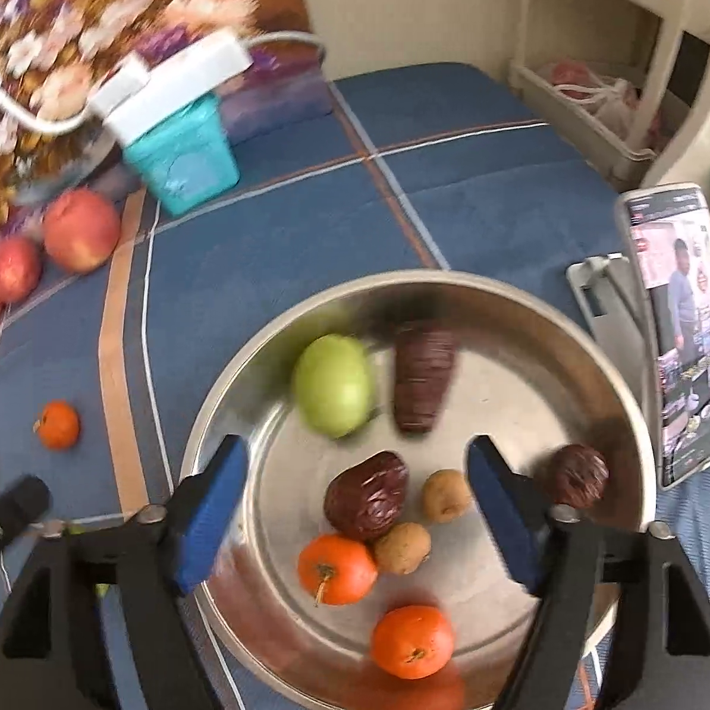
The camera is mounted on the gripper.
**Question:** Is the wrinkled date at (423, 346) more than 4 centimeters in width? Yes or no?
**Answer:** No.

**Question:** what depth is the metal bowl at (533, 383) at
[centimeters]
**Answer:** 18.5 centimeters.

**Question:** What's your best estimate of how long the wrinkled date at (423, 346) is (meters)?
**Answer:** 0.056 meters.

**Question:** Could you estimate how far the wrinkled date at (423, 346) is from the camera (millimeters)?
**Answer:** 178 millimeters.

